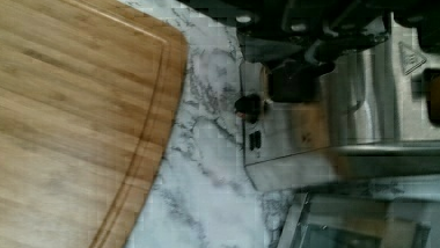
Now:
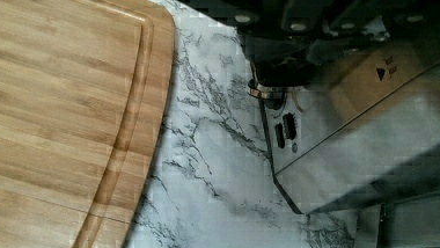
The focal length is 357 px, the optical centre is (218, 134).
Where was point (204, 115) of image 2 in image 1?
[201, 114]
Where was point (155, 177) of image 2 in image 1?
[164, 158]
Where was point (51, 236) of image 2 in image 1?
[99, 196]
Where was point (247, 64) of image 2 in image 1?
[237, 75]
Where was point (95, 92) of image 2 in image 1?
[127, 97]
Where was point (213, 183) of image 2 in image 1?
[203, 164]
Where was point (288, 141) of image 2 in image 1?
[255, 148]
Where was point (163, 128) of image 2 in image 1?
[172, 123]
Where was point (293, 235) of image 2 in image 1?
[252, 202]
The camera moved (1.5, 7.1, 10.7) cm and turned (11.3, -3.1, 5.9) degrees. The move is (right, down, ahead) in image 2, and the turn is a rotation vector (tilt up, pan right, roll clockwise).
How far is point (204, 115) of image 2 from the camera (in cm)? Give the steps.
Same point in image 1: (201, 114)
Lens distortion: small
Corrected for the turn = (201, 114) rotated by (-11.3, 3.1, -5.9) degrees = (222, 186)
Disparity in y = 186 - 115 = 71 px
Pixels from centre = 186 - 134 = 52 px
Depth = (focal length * move down - pixels from centre * move ahead) / disparity = (357 * 7.1 - 52 * 10.7) / 71 = (2534.7 - 556.4) / 71 = 1978.3 / 71 = 27.9 cm
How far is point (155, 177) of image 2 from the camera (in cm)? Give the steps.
Same point in image 1: (164, 158)
Lens distortion: small
Corrected for the turn = (164, 158) rotated by (-11.3, 3.1, -5.9) degrees = (189, 235)
Disparity in y = 235 - 177 = 58 px
Pixels from centre = 235 - 134 = 101 px
Depth = (focal length * move down - pixels from centre * move ahead) / disparity = (357 * 7.1 - 101 * 10.7) / 58 = (2534.7 - 1080.7) / 58 = 1454 / 58 = 25.1 cm
